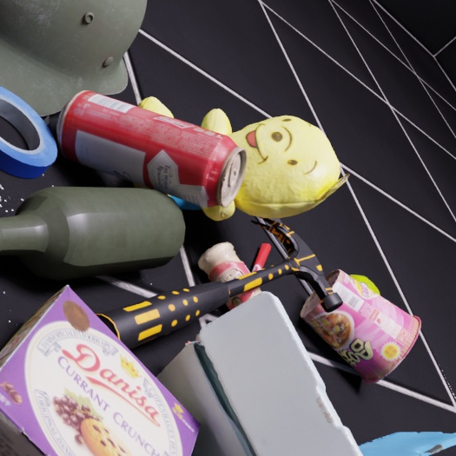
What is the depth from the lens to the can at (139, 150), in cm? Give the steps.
Edges: (58, 117), (242, 181)
True size across the view ≈ 17.6 cm
Size in pixels = √((242 - 58)² + (181 - 117)²) = 195 px
Focal length ≈ 800 px
Depth = focal length × true size / size in pixels = 800 × 17.6 / 195 = 72.2 cm
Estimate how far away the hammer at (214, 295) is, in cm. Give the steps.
Edges: (97, 314), (324, 274)
True size across the view ≈ 20.7 cm
Size in pixels = √((324 - 97)² + (314 - 274)²) = 230 px
Depth = focal length × true size / size in pixels = 800 × 20.7 / 230 = 72.0 cm
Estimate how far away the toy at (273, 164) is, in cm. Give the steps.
Edges: (203, 118), (346, 177)
True size across the view ≈ 15.9 cm
Size in pixels = √((346 - 203)² + (177 - 118)²) = 155 px
Depth = focal length × true size / size in pixels = 800 × 15.9 / 155 = 82.1 cm
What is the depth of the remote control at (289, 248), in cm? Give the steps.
Edges: (256, 216), (322, 300)
True size across the view ≈ 13.2 cm
Size in pixels = √((322 - 256)² + (300 - 216)²) = 107 px
Depth = focal length × true size / size in pixels = 800 × 13.2 / 107 = 98.7 cm
